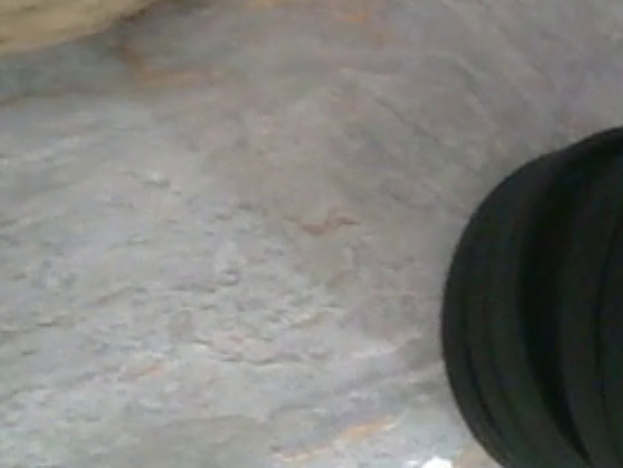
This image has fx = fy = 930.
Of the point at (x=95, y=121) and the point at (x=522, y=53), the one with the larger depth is the point at (x=522, y=53).
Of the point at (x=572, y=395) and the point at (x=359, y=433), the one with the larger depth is the point at (x=359, y=433).
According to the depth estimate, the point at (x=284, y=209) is 21.0 cm from the camera.
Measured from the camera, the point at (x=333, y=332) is 21.2 cm away.
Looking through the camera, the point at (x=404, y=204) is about 21.8 cm away.
